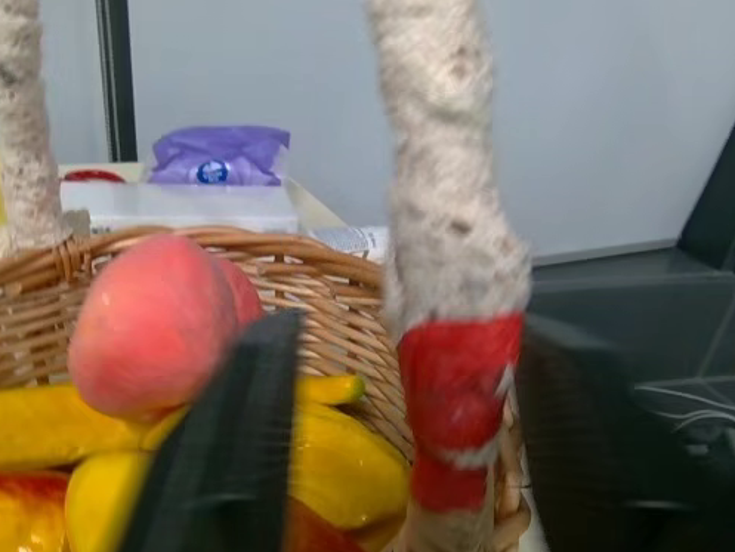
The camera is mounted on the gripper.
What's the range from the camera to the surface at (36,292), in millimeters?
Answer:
The surface at (36,292) sits about 224 millimeters away.
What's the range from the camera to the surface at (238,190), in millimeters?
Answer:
The surface at (238,190) sits about 511 millimeters away.
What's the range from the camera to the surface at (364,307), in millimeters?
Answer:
The surface at (364,307) sits about 264 millimeters away.
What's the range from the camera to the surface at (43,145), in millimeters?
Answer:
The surface at (43,145) sits about 204 millimeters away.
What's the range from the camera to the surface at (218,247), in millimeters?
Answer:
The surface at (218,247) sits about 264 millimeters away.
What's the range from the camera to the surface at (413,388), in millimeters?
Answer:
The surface at (413,388) sits about 87 millimeters away.
